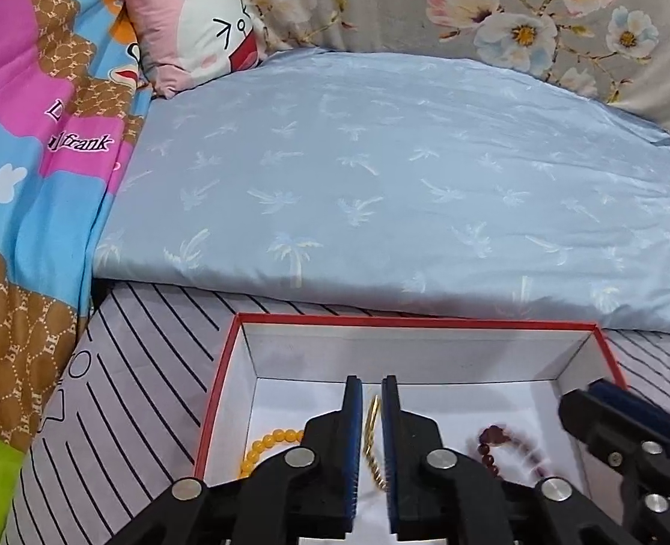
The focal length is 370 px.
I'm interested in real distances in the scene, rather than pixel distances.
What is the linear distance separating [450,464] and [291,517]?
1.43 inches

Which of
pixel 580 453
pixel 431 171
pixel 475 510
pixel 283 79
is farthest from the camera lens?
pixel 283 79

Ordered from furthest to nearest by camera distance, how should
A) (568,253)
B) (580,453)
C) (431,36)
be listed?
(431,36) > (568,253) > (580,453)

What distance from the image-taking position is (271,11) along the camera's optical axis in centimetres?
77.4

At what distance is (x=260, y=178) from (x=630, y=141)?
2.900 feet

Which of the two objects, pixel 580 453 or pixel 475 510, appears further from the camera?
pixel 580 453

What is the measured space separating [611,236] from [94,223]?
0.534 meters

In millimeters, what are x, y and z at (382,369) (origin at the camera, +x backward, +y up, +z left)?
(-224, -61, -29)

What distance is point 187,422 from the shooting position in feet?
0.689

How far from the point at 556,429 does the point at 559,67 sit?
38.53 inches

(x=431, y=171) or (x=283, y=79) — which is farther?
(x=283, y=79)

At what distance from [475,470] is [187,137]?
1.628 ft

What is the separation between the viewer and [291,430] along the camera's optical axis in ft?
0.674

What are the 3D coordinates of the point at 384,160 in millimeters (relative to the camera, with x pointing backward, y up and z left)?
(-404, 127, -54)

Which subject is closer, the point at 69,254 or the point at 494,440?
the point at 494,440

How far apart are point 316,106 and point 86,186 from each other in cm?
36.3

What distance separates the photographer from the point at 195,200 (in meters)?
0.333

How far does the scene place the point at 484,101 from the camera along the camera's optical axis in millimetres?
646

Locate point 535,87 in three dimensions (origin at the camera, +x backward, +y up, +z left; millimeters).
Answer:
(-760, 484, -498)

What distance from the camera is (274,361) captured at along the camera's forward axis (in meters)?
0.225

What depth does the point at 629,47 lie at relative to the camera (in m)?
0.614

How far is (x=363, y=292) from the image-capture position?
26.1 centimetres

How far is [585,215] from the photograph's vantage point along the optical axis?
35.3 cm
